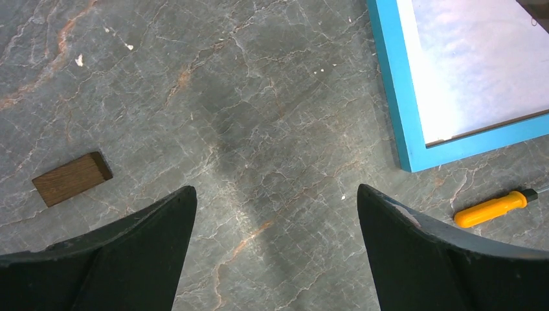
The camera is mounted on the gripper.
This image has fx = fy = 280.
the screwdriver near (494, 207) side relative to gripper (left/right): right
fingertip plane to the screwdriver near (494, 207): 6.4 cm
